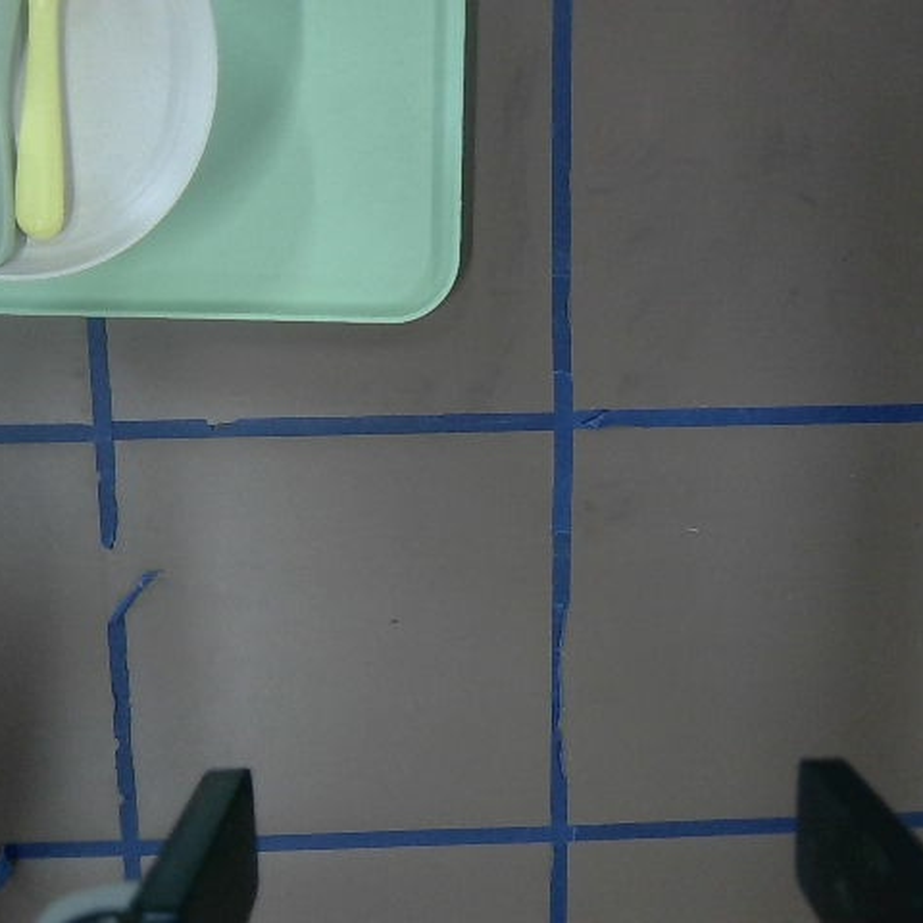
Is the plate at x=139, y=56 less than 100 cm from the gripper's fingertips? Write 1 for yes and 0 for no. 1
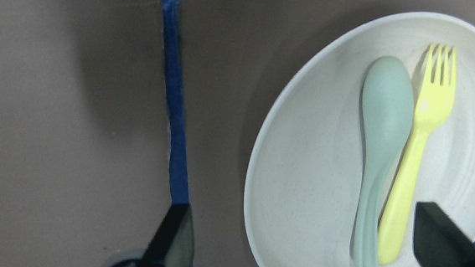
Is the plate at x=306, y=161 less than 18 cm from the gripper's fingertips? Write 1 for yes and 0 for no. 1
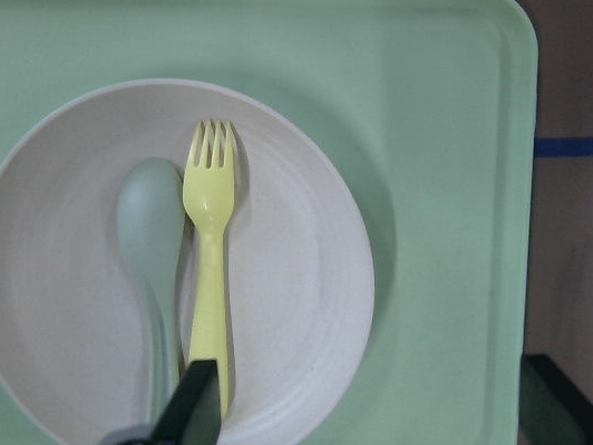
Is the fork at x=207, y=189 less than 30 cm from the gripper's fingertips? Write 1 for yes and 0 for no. 1
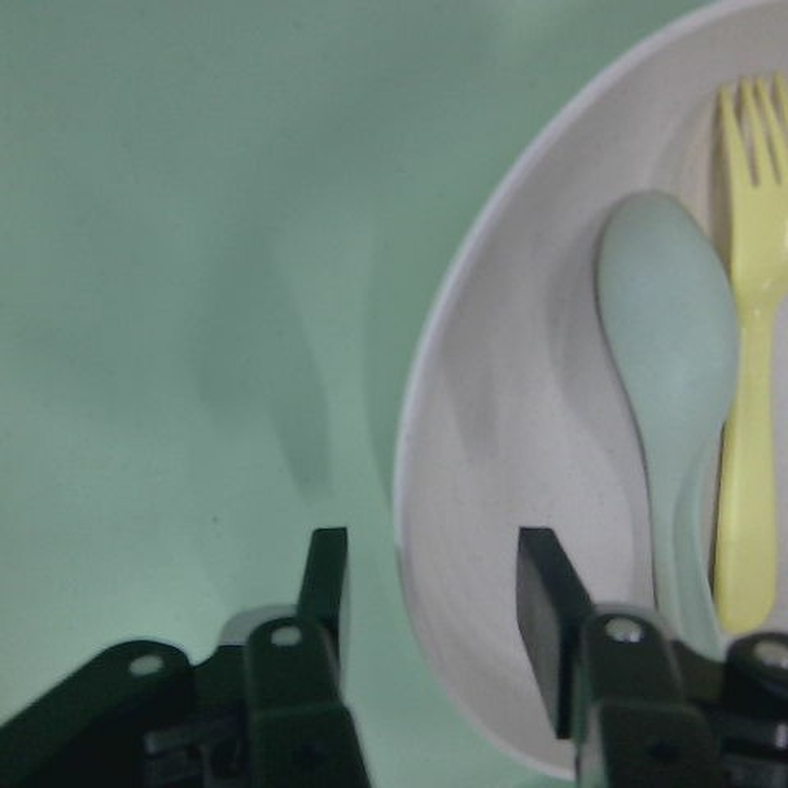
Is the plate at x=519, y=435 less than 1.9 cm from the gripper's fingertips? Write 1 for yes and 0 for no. 0
